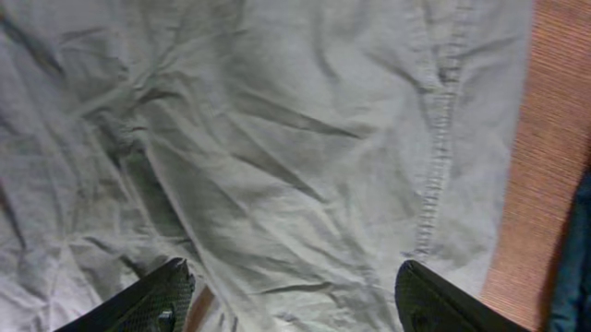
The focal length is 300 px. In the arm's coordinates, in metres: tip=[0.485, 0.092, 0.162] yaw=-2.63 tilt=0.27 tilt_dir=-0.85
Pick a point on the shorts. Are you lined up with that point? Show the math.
Shorts: pixel (276, 138)
Where the gripper would land: (304, 172)
Offset right in the image ≈ -0.025 m
Offset up in the image ≈ 0.030 m
Image right, in the arm's axes = (cos(yaw), sin(yaw)) = (cos(-2.63), sin(-2.63)) = (-0.872, -0.490)
Image up, in the arm's axes = (-sin(yaw), cos(yaw)) = (0.490, -0.872)
Move = offset right × image right + offset up × image up = -0.025 × (-0.872, -0.490) + 0.030 × (0.490, -0.872) = (0.036, -0.014) m
Goal = tip + move = (0.485, 0.092) + (0.036, -0.014) = (0.521, 0.078) m
Length of the move = √(0.036² + (-0.014)²) = 0.039 m
Lined up (within 0.02 m)? 0.039 ≥ 0.02, so no
